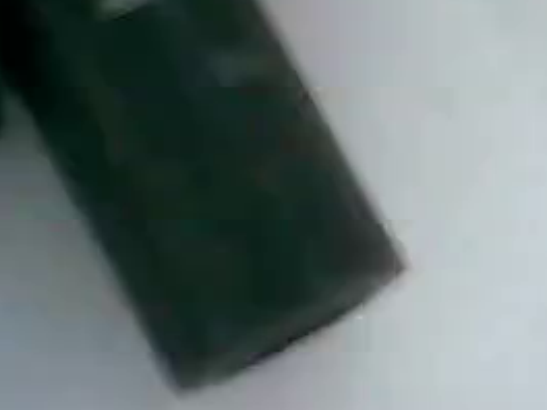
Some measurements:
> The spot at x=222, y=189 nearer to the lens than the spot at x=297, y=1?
yes
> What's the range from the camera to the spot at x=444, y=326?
17.8 centimetres
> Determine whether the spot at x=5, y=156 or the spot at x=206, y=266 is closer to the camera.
the spot at x=206, y=266
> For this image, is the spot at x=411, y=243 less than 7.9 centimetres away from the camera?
no
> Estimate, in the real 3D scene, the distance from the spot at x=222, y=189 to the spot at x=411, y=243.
5.5 centimetres
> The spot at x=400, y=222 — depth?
17.7 centimetres
